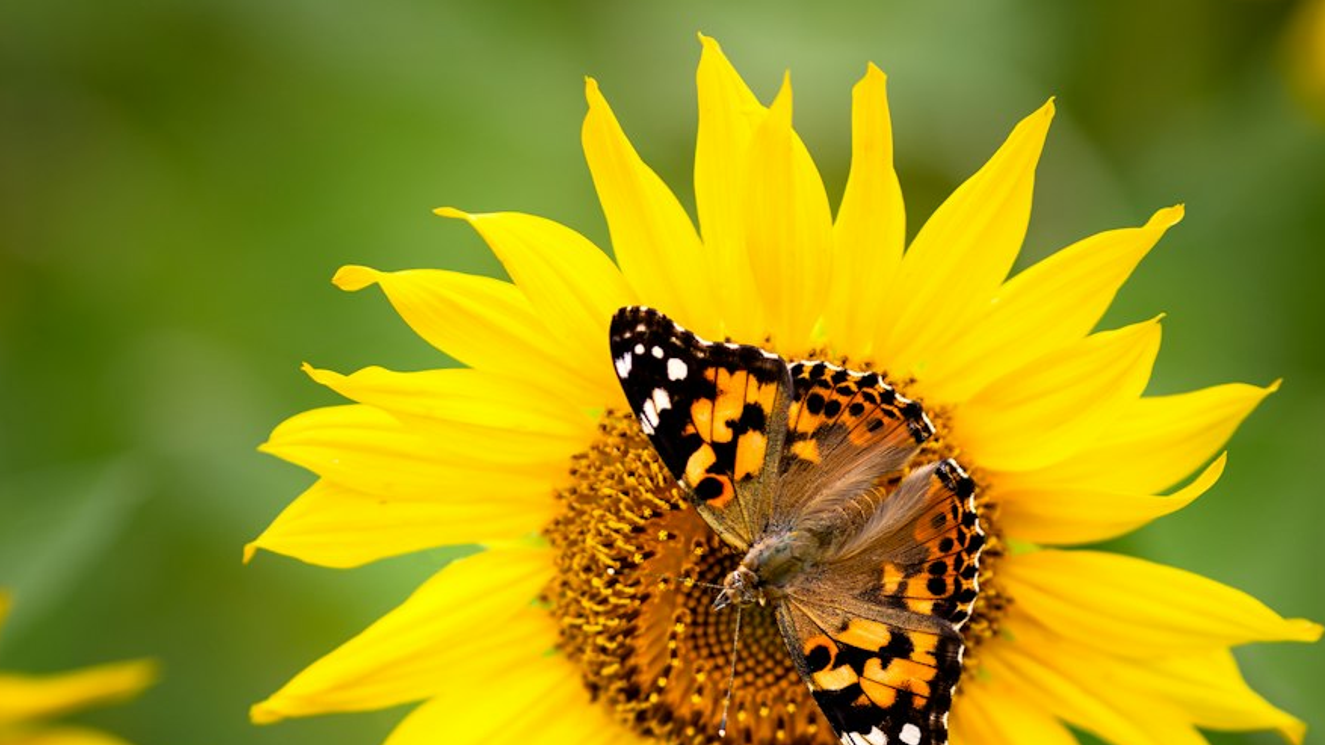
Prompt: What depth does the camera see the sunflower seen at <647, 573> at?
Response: 33.9 centimetres

